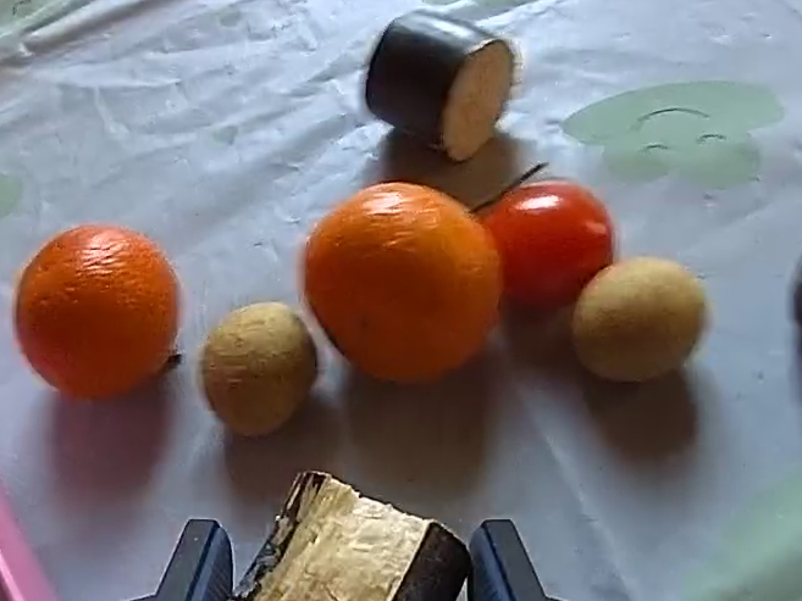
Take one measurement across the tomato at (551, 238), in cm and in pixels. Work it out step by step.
True size: about 2.7 cm
Edges: (536, 183), (569, 301)
Size in pixels = sqrt((569 - 536)^2 + (301 - 183)^2) = 123 px
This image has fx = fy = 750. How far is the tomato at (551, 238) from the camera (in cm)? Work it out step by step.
Depth = focal length * true size / size in pixels = 750 * 2.7 / 123 = 16.5 cm
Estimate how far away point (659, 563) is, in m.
0.13
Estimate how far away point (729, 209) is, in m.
0.17
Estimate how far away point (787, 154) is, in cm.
18.1
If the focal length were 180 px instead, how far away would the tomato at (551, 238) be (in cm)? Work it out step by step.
Depth = focal length * true size / size in pixels = 180 * 2.7 / 123 = 4.0 cm
